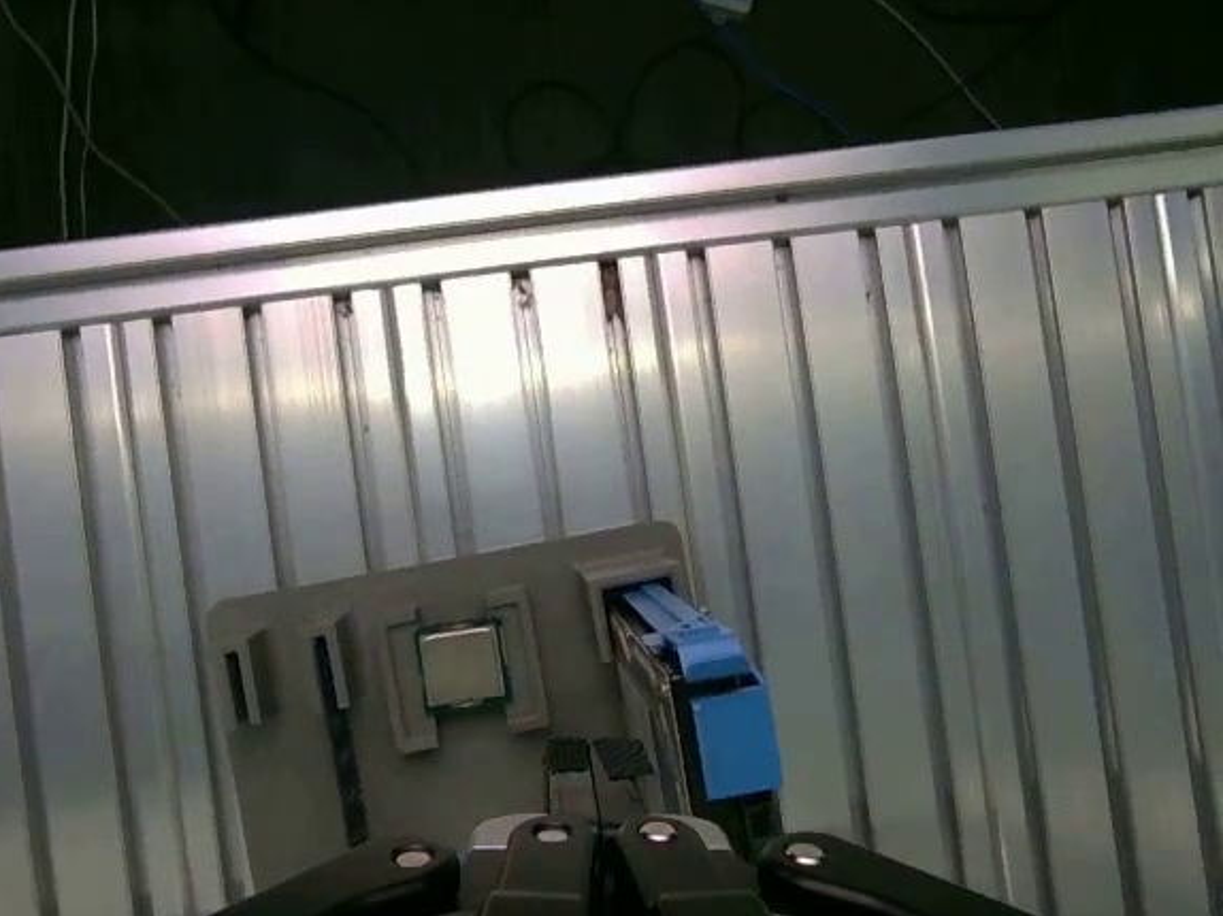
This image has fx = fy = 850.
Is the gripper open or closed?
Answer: The gripper is closed, or very nearly so, with its fingertips close together.
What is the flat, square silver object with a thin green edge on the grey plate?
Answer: It is a computer processor chip.
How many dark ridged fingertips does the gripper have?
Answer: Two
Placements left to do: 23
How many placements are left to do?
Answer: There are 23 placements left to do.
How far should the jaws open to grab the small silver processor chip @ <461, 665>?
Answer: 33 millimetres
